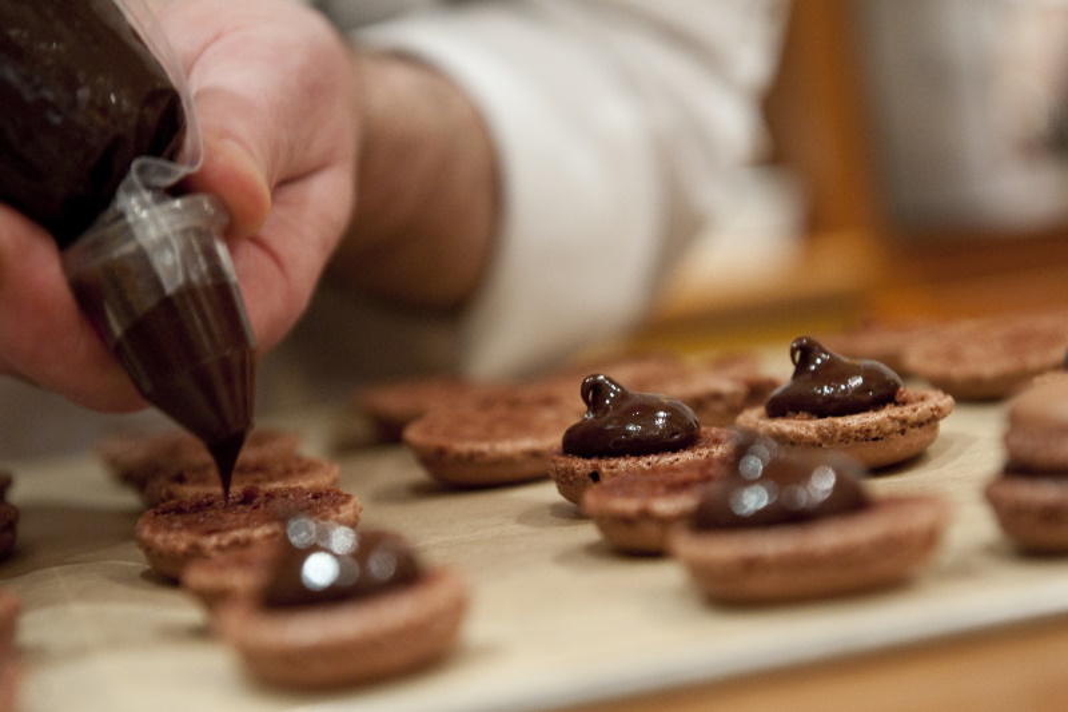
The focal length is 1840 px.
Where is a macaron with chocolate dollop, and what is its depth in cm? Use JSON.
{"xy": [803, 528], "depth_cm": 30.5}
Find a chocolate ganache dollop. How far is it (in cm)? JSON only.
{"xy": [780, 486], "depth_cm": 31.0}
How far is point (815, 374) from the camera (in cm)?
39.6
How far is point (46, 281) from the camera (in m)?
0.354
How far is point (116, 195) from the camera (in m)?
0.353
